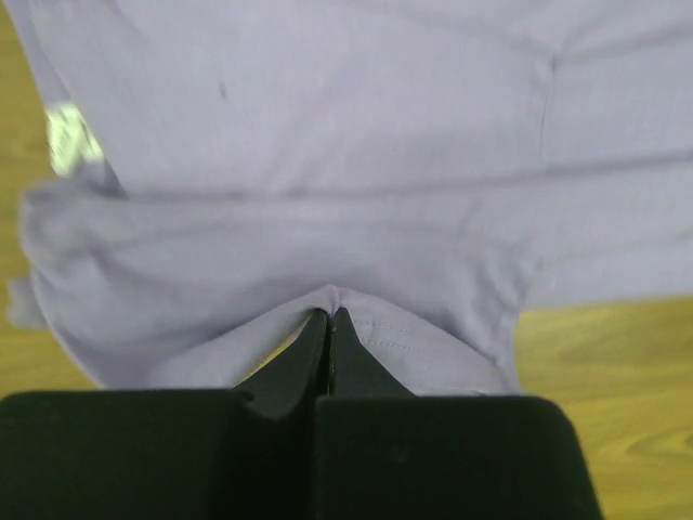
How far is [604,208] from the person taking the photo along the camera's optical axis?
0.214 m

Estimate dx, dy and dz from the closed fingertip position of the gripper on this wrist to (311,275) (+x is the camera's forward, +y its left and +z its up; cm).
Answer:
(6.3, 1.3, 1.1)

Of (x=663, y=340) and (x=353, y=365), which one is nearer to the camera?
(x=353, y=365)

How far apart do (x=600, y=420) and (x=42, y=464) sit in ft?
0.928

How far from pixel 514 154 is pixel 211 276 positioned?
16.0 centimetres

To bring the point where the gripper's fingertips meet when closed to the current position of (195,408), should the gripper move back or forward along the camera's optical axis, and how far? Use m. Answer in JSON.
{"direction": "back", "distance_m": 0.116}

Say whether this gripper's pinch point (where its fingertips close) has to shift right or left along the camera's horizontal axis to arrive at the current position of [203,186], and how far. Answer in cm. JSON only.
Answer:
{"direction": "left", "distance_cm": 6.5}

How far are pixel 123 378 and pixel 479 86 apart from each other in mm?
227

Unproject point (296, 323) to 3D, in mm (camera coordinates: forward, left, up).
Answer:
(203, 26, -27)

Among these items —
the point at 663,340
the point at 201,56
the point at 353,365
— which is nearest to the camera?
the point at 353,365

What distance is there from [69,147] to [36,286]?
0.226 ft

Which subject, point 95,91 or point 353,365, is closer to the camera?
point 353,365

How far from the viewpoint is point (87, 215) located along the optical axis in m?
0.200

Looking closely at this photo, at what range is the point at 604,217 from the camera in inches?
8.45

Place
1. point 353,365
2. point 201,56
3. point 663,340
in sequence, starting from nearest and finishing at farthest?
1. point 353,365
2. point 201,56
3. point 663,340

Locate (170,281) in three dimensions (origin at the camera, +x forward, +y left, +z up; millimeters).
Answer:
(208, 88, -7)

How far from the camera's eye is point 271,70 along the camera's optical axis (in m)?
0.196

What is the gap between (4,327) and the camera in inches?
8.49

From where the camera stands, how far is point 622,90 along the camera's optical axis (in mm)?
204

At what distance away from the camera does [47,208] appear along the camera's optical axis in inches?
7.86

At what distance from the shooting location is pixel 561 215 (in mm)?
212

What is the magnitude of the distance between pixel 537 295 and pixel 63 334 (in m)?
0.241

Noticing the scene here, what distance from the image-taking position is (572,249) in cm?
21.6

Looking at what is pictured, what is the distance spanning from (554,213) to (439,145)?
0.069 m

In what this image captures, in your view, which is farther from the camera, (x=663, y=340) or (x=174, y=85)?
(x=663, y=340)

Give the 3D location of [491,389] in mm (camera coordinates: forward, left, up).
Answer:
(214, -72, -63)

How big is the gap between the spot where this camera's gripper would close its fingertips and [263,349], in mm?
68
